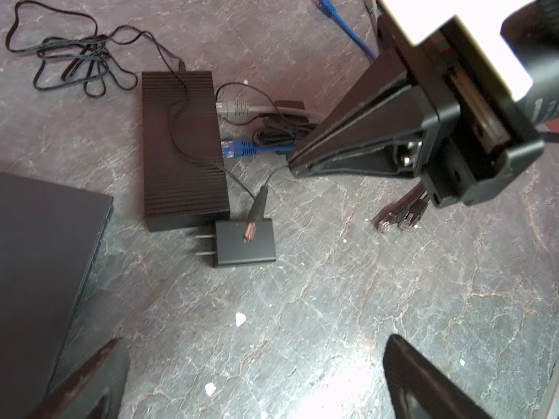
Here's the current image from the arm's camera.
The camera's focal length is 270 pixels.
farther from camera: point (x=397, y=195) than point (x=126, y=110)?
Yes
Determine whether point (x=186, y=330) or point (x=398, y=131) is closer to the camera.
point (x=398, y=131)
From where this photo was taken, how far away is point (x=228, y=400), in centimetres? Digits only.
20.5
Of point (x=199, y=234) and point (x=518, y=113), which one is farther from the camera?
point (x=199, y=234)
